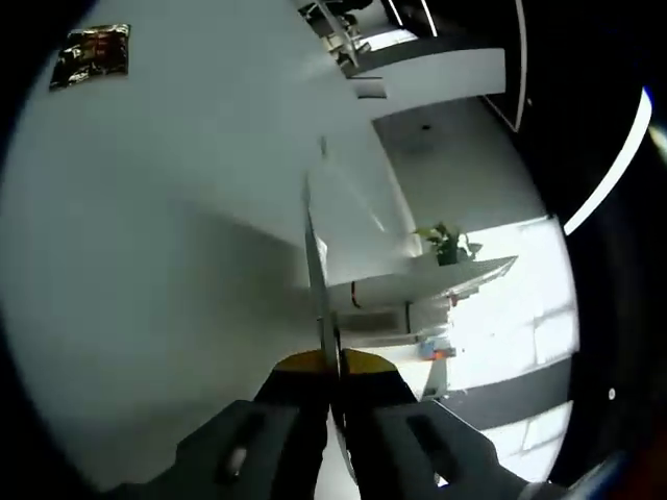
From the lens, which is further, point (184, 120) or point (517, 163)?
point (517, 163)

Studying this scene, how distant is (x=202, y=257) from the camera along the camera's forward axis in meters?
0.109

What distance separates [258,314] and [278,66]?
31.5 centimetres

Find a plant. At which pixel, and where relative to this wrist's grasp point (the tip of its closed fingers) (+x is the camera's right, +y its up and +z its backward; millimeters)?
[445, 242], offset (523, 89, -858)

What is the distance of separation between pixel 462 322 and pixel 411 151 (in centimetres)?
225.5

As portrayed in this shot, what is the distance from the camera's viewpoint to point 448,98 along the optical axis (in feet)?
6.711

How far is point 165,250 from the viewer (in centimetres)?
8.7

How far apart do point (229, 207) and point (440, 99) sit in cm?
301.6

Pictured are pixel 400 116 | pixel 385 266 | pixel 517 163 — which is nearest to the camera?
pixel 385 266

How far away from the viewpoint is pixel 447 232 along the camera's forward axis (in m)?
0.995

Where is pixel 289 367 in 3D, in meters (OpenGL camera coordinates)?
(-0.022, -0.052, -0.087)

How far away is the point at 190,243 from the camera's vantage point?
0.337ft

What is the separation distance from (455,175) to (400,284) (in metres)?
2.800

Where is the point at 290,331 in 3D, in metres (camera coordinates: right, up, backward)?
(-0.038, -0.065, -0.164)

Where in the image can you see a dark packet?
(92, 54)

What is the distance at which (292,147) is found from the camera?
222 millimetres

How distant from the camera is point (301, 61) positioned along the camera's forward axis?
300 millimetres

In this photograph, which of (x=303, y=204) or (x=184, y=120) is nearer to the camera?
(x=184, y=120)

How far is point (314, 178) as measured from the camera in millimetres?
257
